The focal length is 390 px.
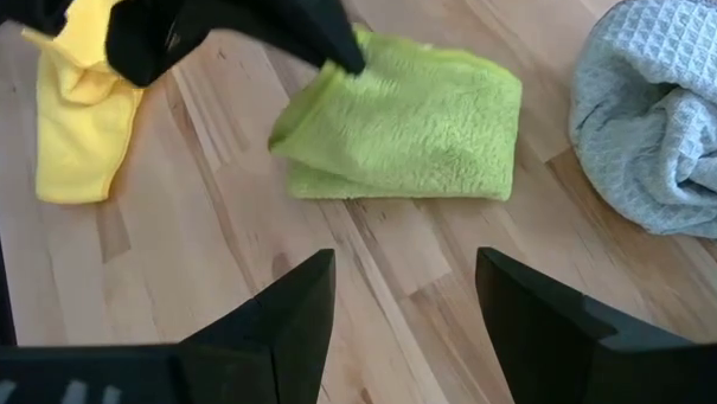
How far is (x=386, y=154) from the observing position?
8.79 inches

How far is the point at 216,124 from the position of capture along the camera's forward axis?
33.9cm

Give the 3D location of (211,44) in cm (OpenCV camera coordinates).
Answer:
(-13.8, -14.9, 36.4)

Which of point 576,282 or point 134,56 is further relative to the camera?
point 576,282

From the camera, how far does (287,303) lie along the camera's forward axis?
0.07 metres

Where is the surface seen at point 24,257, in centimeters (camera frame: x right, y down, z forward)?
(-31.1, 5.2, 36.6)

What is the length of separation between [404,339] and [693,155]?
0.625ft

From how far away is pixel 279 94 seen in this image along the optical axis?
328 millimetres

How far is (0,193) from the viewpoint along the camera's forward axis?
1.300 ft

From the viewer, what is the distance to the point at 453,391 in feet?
0.77

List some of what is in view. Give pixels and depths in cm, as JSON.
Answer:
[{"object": "crumpled grey-white microfiber towel", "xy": [669, 115], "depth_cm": 18.8}]

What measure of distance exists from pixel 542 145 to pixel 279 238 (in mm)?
201

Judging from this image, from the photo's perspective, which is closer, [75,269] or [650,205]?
[650,205]

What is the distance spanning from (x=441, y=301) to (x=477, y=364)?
43 mm

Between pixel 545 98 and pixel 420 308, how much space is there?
0.17 metres

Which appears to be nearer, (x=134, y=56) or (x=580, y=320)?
(x=580, y=320)

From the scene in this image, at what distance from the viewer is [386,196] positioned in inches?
10.16

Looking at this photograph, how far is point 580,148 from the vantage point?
23.1 centimetres
